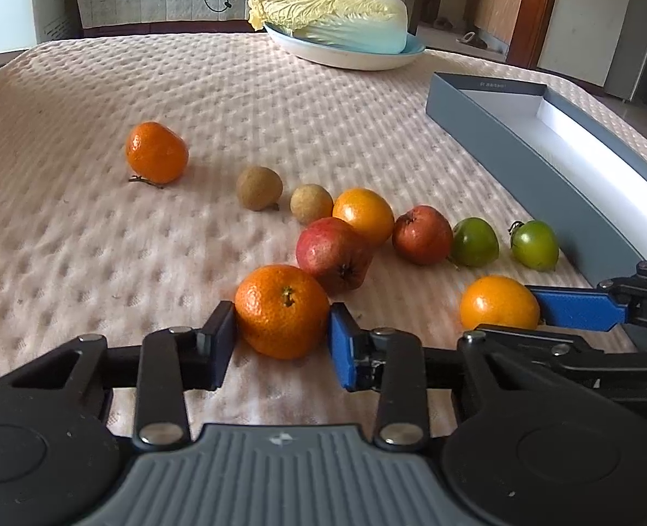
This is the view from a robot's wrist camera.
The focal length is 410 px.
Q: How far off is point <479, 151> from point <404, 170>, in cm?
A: 7.6 cm
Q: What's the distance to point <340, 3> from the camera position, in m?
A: 0.404 m
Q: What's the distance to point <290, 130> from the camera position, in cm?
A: 30.4 cm
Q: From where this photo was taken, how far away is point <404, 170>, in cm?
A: 28.3 cm
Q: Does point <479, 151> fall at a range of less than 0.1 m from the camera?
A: No
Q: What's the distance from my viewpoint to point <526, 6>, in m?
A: 2.126 m
